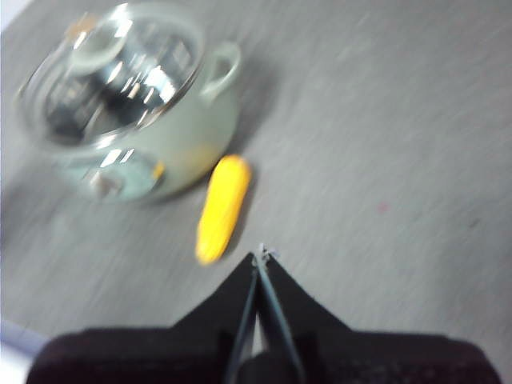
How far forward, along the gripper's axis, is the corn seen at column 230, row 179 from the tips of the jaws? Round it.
29 cm or so.
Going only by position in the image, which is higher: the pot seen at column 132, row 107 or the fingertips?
In the image, the pot seen at column 132, row 107 appears higher than the fingertips.
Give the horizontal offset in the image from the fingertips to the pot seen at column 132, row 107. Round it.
That's 18 cm to the left.
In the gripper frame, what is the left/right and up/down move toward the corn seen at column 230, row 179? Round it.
It's 4 cm to the left and 7 cm down.
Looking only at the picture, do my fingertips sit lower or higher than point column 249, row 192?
In the picture, the fingertips appear lower than point column 249, row 192.
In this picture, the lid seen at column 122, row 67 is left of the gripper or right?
For the lid seen at column 122, row 67, it's left.
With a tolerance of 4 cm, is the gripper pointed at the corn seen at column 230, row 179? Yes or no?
No
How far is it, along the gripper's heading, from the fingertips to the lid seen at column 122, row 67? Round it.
39 cm ahead.
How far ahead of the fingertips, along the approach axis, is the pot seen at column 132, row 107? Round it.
Roughly 39 cm ahead of the tips.
